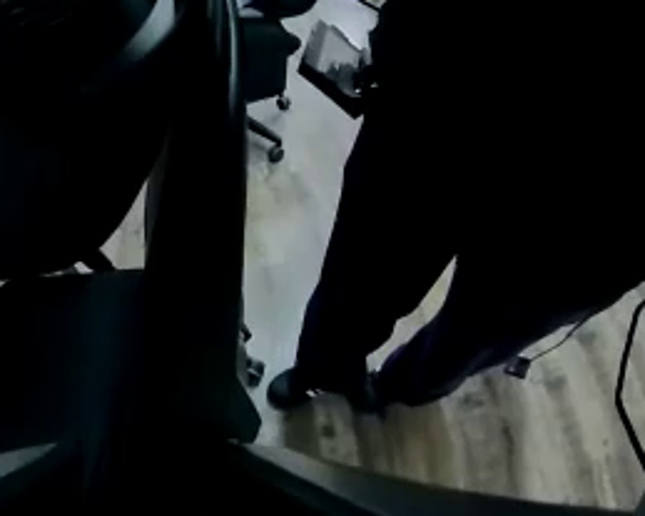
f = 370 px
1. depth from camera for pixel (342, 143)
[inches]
About 66.5 in.
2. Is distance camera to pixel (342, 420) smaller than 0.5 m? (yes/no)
No.
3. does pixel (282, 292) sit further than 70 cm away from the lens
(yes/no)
Yes.
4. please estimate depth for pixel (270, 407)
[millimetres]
About 1038 mm.
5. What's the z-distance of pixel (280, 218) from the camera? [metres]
About 1.425 m.
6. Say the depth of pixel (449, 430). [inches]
About 42.1 in.
